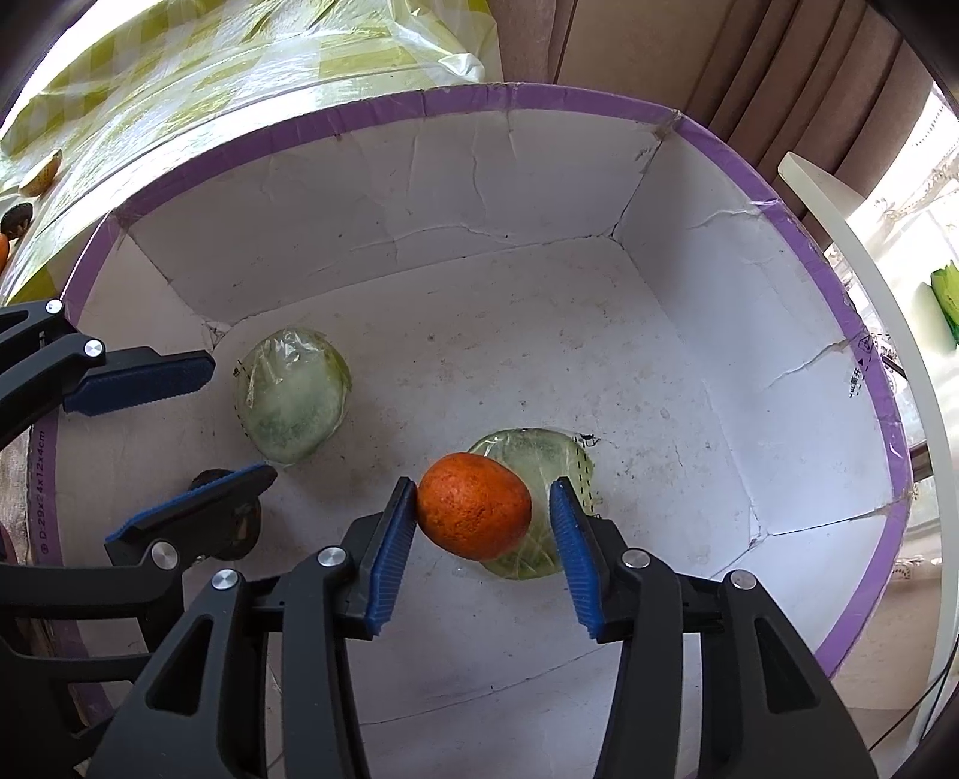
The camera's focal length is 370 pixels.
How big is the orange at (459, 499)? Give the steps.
Physical size ≈ 3.7 cm
Endpoints: (421, 479), (524, 534)
Size in pixels = √((524 - 421)² + (534 - 479)²) = 117 px
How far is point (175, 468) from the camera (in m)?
0.130
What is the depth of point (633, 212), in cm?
21.5
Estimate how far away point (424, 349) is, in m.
0.197
